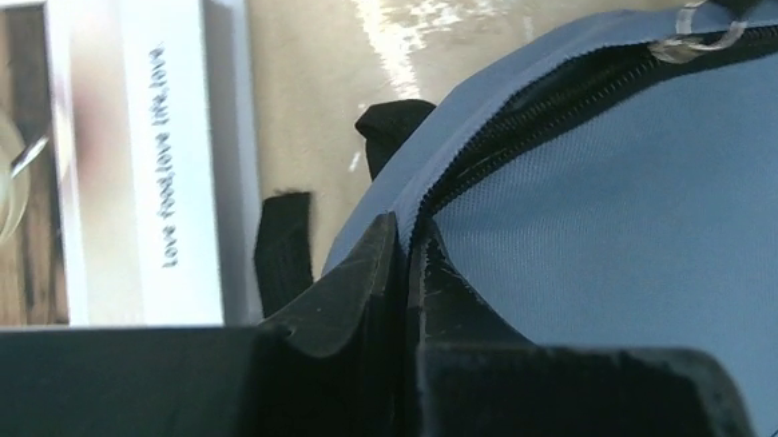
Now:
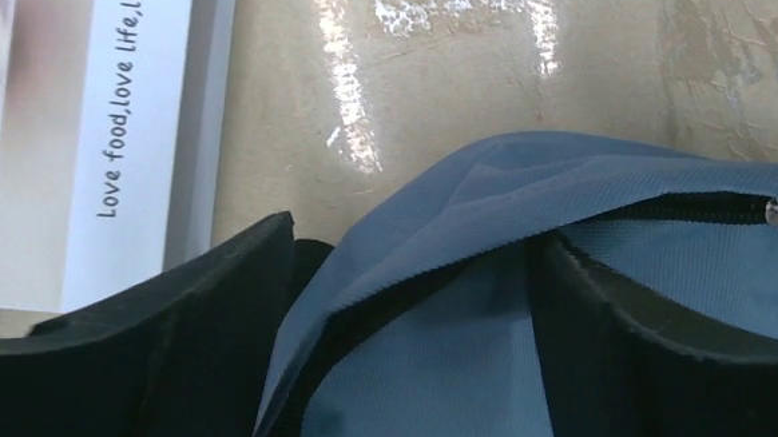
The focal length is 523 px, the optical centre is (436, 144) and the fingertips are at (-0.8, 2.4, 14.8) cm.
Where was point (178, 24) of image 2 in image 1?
[197, 91]
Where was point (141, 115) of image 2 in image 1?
[183, 174]
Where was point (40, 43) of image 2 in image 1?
[93, 133]
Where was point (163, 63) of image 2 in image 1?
[192, 126]
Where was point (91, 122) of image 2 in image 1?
[143, 190]
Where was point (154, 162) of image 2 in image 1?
[201, 211]
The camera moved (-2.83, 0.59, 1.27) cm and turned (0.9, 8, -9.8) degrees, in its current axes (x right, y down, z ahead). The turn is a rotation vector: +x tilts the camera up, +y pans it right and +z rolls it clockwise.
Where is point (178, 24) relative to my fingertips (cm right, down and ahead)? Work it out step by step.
Same point in image 1: (197, 91)
Lens distortion: small
With the camera's turn undone = (197, 91) rotated by (-0.9, -8, 9.8) degrees = (116, 46)
Shift in x = 116 - 178 = -62 px
Pixels from centre = 116 - 436 = -320 px
Depth = (focal length * move right - pixels from centre * move ahead) / shift = (523 * (-2.83) - (-320) * 1.27) / (-62) = (-1480.09 - (-406.4)) / (-62) = -1073.69 / (-62) = 17.3 cm
Right of the camera = (x - centre x) * depth / focal length = (178 - 436) * 17.3 / 523 = -8.5 cm
Down from the camera = (y - centre y) * depth / focal length = (24 - 144) * 17.3 / 523 = -4.0 cm
Offset = (right, down, depth) - fingertips = (-8.5, -4.0, 17.3) - (-0.8, 2.4, 14.8) = (-7.7, -6.4, 2.5) cm
If I closed now, would that point be between the fingertips? no
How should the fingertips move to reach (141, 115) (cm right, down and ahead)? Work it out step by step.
Same point in image 1: (183, 174)
Lens distortion: small
With the camera's turn undone = (183, 174) rotated by (-0.9, -8, 9.8) degrees = (84, 131)
Shift in x = 84 - 141 = -57 px
Pixels from centre = 84 - 436 = -352 px
Depth = (focal length * move right - pixels from centre * move ahead) / shift = (523 * (-2.83) - (-352) * 1.27) / (-57) = (-1480.09 - (-447.04)) / (-57) = -1033.05 / (-57) = 18.1 cm
Right of the camera = (x - centre x) * depth / focal length = (141 - 436) * 18.1 / 523 = -10.2 cm
Down from the camera = (y - centre y) * depth / focal length = (115 - 144) * 18.1 / 523 = -1.0 cm
Offset = (right, down, depth) - fingertips = (-10.2, -1.0, 18.1) - (-0.8, 2.4, 14.8) = (-9.4, -3.4, 3.3) cm
If I closed now, would that point be between the fingertips? no
